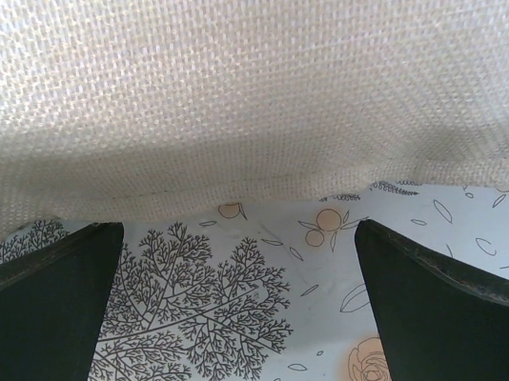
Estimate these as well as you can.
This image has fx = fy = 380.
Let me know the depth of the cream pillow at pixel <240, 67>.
~7.7 cm

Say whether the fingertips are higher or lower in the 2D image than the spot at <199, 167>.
lower

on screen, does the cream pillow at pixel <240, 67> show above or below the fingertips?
above

